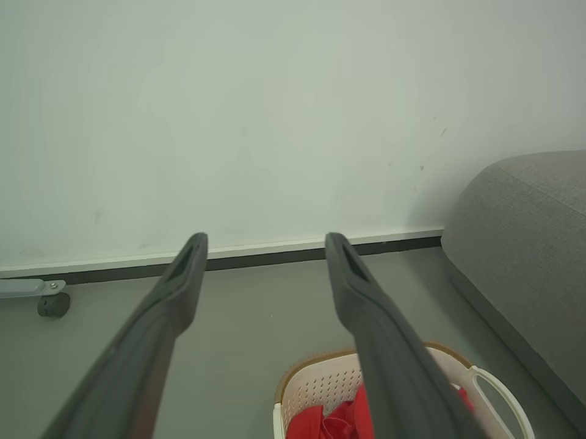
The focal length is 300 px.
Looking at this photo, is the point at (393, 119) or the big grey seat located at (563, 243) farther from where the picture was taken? point at (393, 119)
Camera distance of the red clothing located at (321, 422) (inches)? 17.1
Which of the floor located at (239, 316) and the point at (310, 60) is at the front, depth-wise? point at (310, 60)
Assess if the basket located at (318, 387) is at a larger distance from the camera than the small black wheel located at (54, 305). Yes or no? no
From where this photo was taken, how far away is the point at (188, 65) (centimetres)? 50.9
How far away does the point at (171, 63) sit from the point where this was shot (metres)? 0.501
